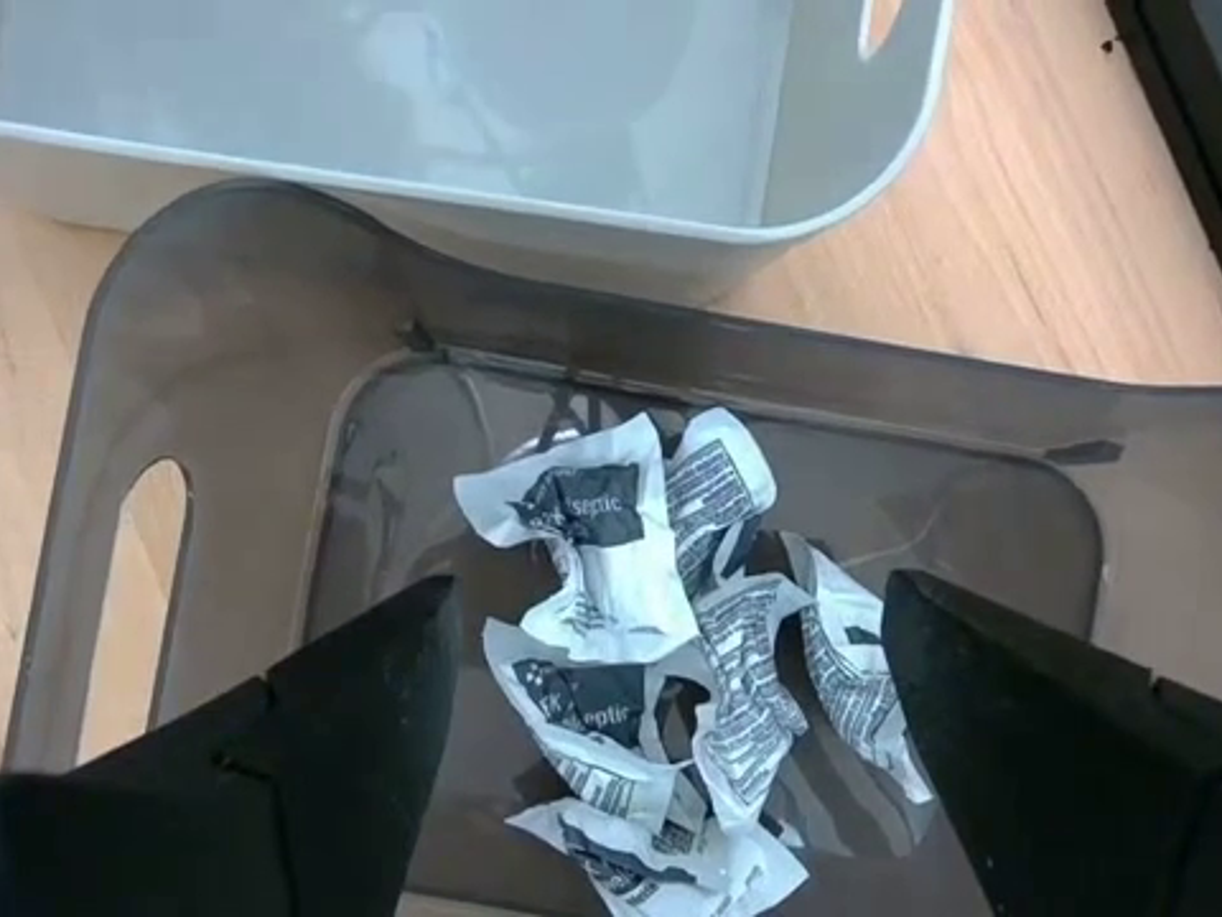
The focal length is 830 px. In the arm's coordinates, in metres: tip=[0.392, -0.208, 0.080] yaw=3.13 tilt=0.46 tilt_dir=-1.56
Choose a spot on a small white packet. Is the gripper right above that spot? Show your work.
Small white packet: pixel (576, 497)
Going straight down, the gripper lands at: (646, 584)
Gap right in the image ≈ -0.014 m
Gap up in the image ≈ 0.017 m
Image right, in the arm's axes = (cos(yaw), sin(yaw)) = (cos(3.13), sin(3.13)) = (-1.000, 0.012)
Image up, in the arm's axes = (-sin(yaw), cos(yaw)) = (-0.012, -1.000)
Move = gap right · image right + gap up · image up = -0.014 · (-1.000, 0.012) + 0.017 · (-0.012, -1.000) = (0.014, -0.017) m
Target = tip + move = (0.392, -0.208) + (0.014, -0.017) = (0.406, -0.225) m
Length of the move = √(0.014² + (-0.017)²) = 0.022 m
Lined up (within 0.02 m)? 0.022 ≥ 0.02, so no
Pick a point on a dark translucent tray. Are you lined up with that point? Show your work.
Dark translucent tray: pixel (322, 365)
Going straight down, the gripper lands at: (646, 584)
Gap right in the image ≈ -0.072 m
Gap up in the image ≈ 0.047 m
Image right, in the arm's axes = (cos(yaw), sin(yaw)) = (cos(3.13), sin(3.13)) = (-1.000, 0.012)
Image up, in the arm's axes = (-sin(yaw), cos(yaw)) = (-0.012, -1.000)
Move = gap right · image right + gap up · image up = -0.072 · (-1.000, 0.012) + 0.047 · (-0.012, -1.000) = (0.071, -0.048) m
Target = tip + move = (0.392, -0.208) + (0.071, -0.048) = (0.463, -0.256) m
Length of the move = √(0.071² + (-0.048)²) = 0.086 m
Lined up (within 0.02 m)? 0.086 ≥ 0.02, so no
